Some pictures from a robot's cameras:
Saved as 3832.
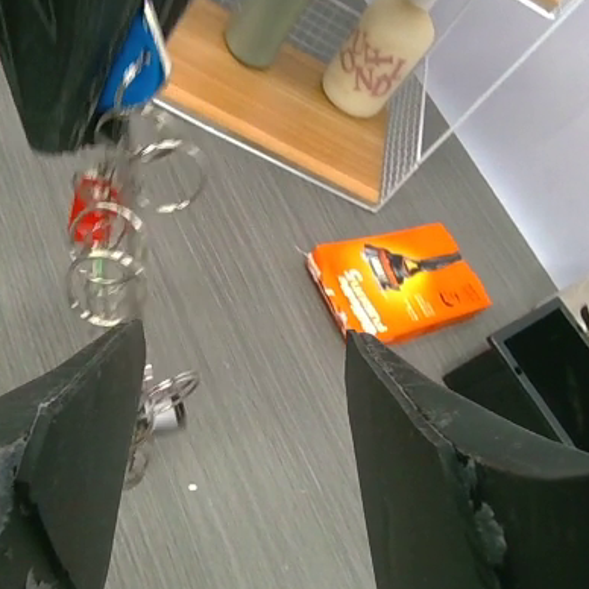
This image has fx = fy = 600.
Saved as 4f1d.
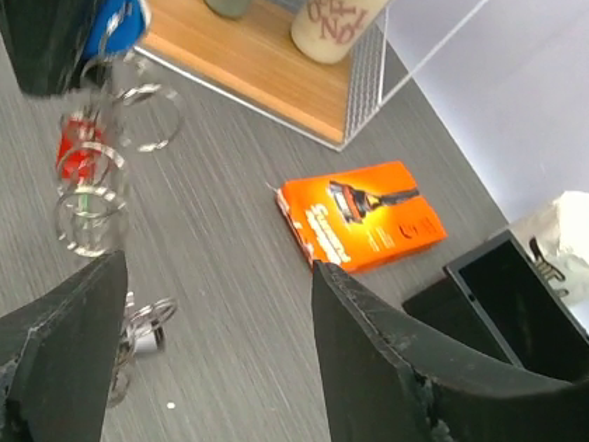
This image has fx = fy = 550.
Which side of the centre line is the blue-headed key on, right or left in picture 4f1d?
Left
